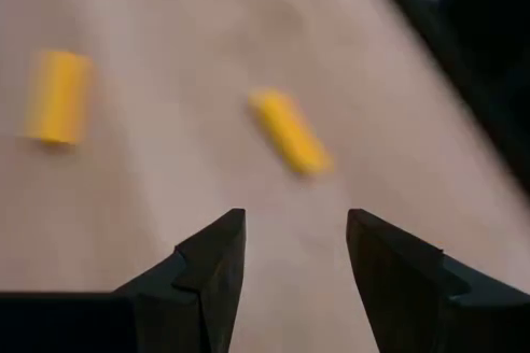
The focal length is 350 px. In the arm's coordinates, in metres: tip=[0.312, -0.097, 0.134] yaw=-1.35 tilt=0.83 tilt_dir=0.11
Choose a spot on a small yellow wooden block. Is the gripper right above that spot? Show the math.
Small yellow wooden block: pixel (297, 143)
Spot straight below the gripper: (257, 282)
Offset right in the picture ≈ 0.028 m
Offset up in the picture ≈ 0.101 m
Picture right, in the arm's axes = (cos(yaw), sin(yaw)) = (cos(-1.35), sin(-1.35)) = (0.219, -0.976)
Picture up, in the arm's axes = (-sin(yaw), cos(yaw)) = (0.976, 0.219)
Move = offset right × picture right + offset up × picture up = 0.028 × (0.219, -0.976) + 0.101 × (0.976, 0.219) = (0.105, -0.005) m
Goal = tip + move = (0.312, -0.097) + (0.105, -0.005) = (0.417, -0.102) m
Length of the move = √(0.105² + (-0.005)²) = 0.105 m
Lined up (within 0.02 m)? 0.105 ≥ 0.02, so no
